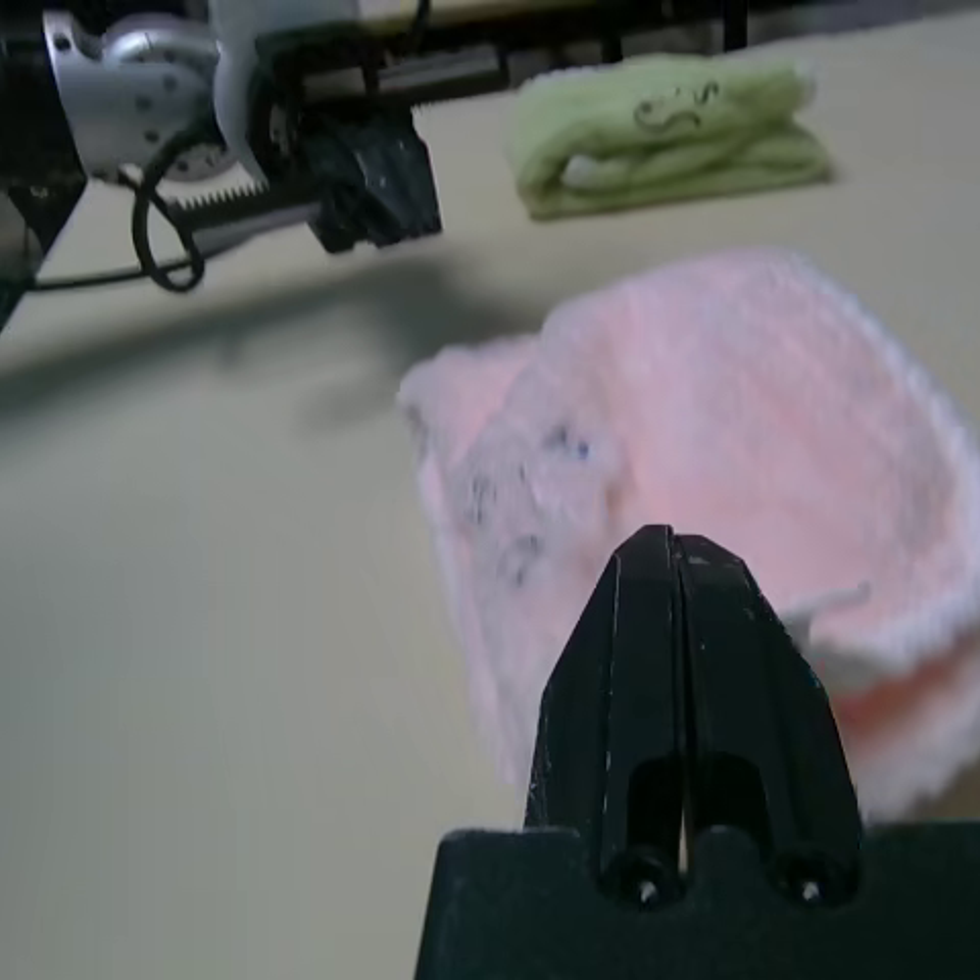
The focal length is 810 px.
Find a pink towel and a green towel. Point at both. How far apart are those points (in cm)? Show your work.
Pink towel: at (715, 397), depth ≈ 20.5 cm
Green towel: at (666, 127), depth ≈ 42.2 cm
Difference across the image ≈ 16.9 cm
Depth difference = 42.2 - 20.5 = 21.7 cm
Distance = sqrt(difference across the image^2 + depth difference^2) = sqrt(16.9^2 + 21.7^2) = 27.5 cm
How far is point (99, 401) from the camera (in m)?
0.331
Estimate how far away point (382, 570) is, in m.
0.243
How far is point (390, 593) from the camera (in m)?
0.236
